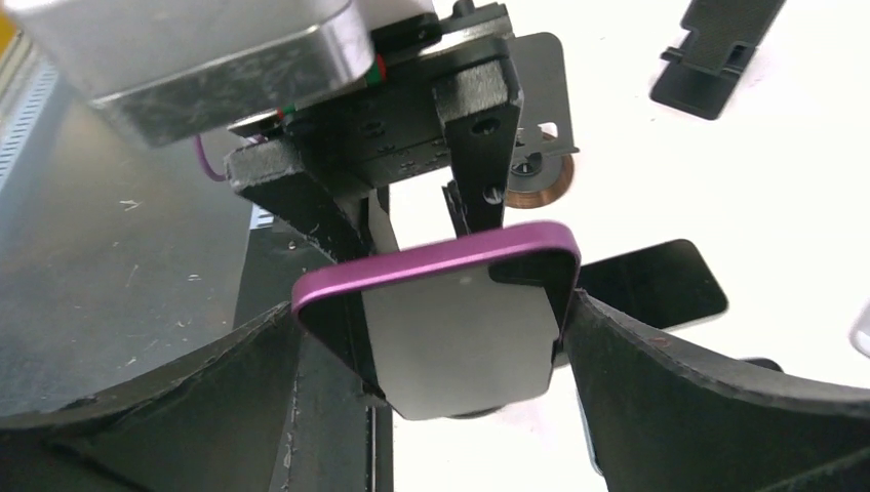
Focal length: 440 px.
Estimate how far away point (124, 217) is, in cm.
48.3
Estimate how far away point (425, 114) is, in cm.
12.6
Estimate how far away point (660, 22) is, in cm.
51.5
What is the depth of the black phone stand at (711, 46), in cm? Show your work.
Real span: about 6.2 cm
Endpoints: (689, 34), (746, 66)
Span in pixels = sqrt((746 - 689)^2 + (66 - 34)^2) = 65 px
Depth = focal length * real span / span in pixels = 440 * 6.2 / 65 = 42.0 cm
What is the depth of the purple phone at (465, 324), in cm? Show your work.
Real span: about 6.9 cm
Endpoints: (336, 353), (568, 302)
Span in pixels = sqrt((568 - 336)^2 + (353 - 302)^2) = 238 px
Depth = focal length * real span / span in pixels = 440 * 6.9 / 238 = 12.8 cm
